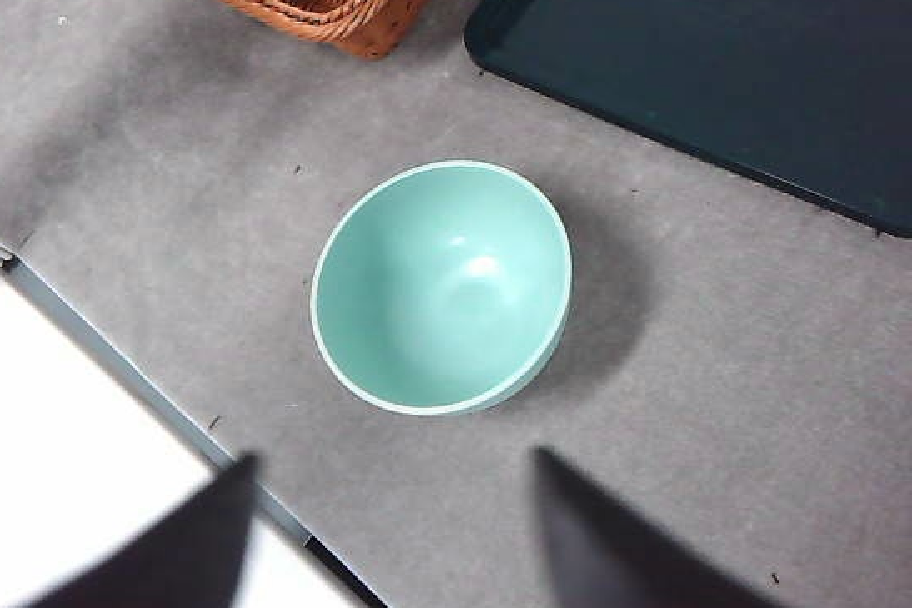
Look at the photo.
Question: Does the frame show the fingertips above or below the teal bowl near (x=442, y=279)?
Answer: below

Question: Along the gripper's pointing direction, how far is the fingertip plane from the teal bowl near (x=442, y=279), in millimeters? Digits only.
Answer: 248

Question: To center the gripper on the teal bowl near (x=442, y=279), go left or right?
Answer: right

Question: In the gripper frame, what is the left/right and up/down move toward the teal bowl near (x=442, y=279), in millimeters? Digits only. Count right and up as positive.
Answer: 25, -57

